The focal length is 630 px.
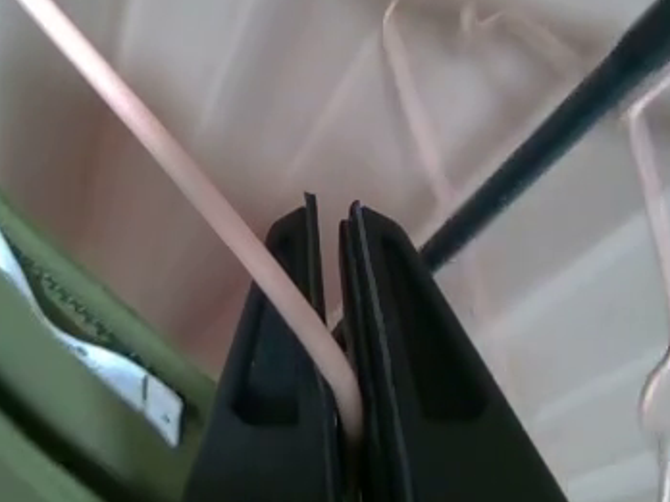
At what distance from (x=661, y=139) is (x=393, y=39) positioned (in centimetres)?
24.7

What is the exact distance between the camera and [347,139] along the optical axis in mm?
570

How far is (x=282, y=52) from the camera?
50.4 cm

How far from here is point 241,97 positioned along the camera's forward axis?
547mm

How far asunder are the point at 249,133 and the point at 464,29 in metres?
0.22

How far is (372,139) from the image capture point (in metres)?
0.56

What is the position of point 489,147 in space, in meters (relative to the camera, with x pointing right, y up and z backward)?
(0.133, 0.089, -0.550)

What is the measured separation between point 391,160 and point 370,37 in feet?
0.42

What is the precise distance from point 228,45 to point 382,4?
13.0cm

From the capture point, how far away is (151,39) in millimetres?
509

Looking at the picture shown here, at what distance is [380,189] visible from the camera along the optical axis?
1.988ft

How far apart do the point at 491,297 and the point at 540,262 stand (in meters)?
0.07

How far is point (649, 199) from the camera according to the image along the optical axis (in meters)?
0.57

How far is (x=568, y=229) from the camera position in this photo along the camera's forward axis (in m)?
0.65

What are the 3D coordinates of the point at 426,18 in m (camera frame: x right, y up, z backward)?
(0.066, 0.170, -0.463)

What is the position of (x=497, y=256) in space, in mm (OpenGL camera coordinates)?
(173, -6, -683)

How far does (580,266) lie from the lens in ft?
2.25

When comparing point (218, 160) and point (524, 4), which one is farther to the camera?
point (218, 160)

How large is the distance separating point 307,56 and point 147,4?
133 millimetres
